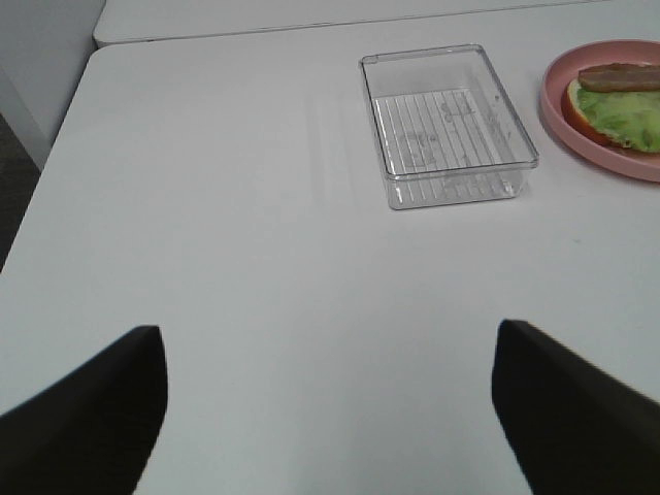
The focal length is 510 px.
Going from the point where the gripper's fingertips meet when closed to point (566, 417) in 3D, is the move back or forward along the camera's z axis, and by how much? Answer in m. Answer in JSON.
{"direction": "back", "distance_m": 0.031}

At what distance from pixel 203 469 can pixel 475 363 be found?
0.660 ft

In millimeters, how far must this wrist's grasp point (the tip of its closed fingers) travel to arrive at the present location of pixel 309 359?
270

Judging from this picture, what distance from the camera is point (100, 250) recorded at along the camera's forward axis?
1.513 feet

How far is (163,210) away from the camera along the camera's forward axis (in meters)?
0.488

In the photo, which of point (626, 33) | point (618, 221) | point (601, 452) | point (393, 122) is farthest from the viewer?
point (626, 33)

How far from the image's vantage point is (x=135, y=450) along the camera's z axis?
0.103 meters

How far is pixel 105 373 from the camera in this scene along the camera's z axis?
92 mm

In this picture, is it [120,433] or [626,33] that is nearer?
[120,433]

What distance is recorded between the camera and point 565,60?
1.877 ft

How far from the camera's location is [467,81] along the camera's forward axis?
579 millimetres

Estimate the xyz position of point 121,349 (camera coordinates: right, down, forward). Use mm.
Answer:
(-41, 25, 102)

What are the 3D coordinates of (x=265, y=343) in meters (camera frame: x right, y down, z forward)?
(-0.048, 0.092, 0.392)

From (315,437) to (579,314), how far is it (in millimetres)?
221

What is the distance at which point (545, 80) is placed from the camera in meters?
0.548

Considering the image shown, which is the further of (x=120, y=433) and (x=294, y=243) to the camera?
(x=294, y=243)

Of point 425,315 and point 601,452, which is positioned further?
point 425,315

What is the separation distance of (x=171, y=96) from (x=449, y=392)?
0.457 meters

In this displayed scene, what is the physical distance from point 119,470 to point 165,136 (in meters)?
0.505

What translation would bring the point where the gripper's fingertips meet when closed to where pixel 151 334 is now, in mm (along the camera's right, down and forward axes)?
(-38, -8, -10)

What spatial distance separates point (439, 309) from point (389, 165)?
15.3 centimetres

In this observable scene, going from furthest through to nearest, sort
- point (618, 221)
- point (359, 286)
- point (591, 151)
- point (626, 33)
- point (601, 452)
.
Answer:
point (626, 33)
point (591, 151)
point (618, 221)
point (359, 286)
point (601, 452)

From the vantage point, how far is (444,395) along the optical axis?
35.8 cm

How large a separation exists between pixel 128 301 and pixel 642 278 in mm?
418

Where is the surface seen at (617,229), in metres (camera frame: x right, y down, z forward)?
(0.252, 0.004, 0.447)

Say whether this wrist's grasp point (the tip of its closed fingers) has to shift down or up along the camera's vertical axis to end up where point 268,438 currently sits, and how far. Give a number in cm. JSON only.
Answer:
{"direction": "down", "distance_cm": 11.3}

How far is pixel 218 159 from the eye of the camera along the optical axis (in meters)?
0.532
